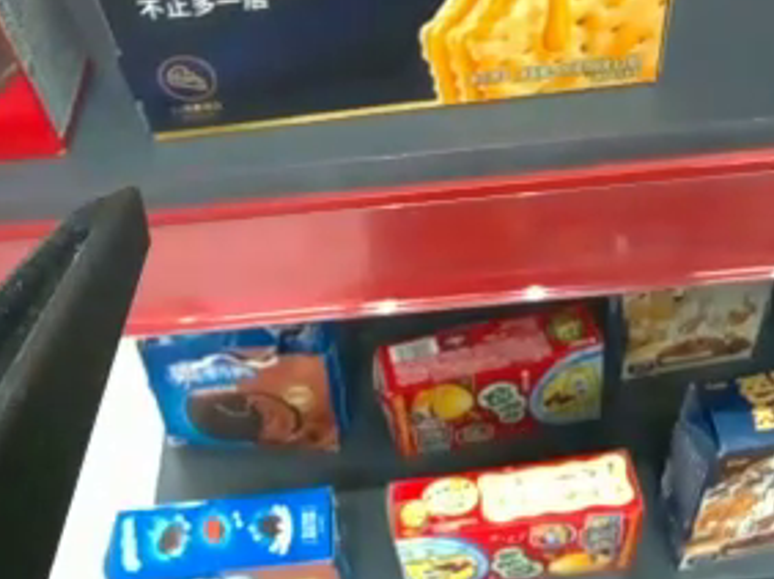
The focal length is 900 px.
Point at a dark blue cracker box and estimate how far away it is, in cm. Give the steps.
Position in the image: (248, 382)
Edge pixels: (154, 395), (344, 385)
Span in the image = sqrt((344 - 154)^2 + (395 - 385)^2) = 190 px
Actual span: about 12.4 cm
Distance = focal length * actual span / span in the image = 900 * 12.4 / 190 = 58.7 cm
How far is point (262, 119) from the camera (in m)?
0.266
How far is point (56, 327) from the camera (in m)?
0.097
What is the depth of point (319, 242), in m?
0.255
